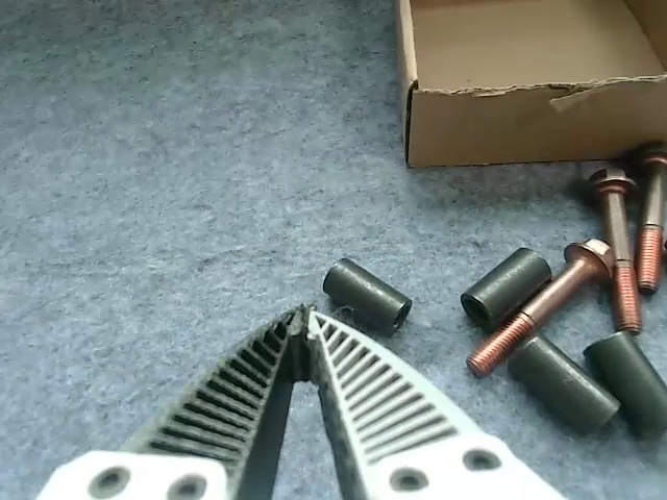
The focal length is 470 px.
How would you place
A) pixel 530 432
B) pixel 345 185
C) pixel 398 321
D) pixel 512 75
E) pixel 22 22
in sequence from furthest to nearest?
pixel 22 22 → pixel 512 75 → pixel 345 185 → pixel 398 321 → pixel 530 432

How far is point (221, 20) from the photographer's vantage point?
330 millimetres

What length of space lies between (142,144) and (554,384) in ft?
0.790

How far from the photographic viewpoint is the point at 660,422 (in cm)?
15.7

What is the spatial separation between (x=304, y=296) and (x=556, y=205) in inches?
4.90

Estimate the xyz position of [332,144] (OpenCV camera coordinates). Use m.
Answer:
(-0.001, -0.057, 0.256)

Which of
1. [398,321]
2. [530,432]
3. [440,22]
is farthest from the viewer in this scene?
[440,22]

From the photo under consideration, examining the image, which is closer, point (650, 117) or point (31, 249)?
point (650, 117)

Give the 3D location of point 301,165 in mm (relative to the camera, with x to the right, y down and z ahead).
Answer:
(-17, -45, 250)

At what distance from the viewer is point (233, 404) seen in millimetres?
90

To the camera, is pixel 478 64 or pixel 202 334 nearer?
pixel 202 334

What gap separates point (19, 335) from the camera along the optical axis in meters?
0.211

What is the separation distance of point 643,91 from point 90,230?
0.261 meters

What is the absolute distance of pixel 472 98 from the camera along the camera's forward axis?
0.198 metres

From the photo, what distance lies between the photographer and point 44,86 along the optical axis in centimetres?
31.0

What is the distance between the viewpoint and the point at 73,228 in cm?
24.2

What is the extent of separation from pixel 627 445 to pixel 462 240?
99 mm

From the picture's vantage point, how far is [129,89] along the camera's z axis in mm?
299

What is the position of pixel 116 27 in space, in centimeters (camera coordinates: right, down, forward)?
(-15.7, -15.9, 33.9)

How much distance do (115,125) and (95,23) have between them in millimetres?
119

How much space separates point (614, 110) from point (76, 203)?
10.39 inches

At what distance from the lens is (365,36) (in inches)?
12.04
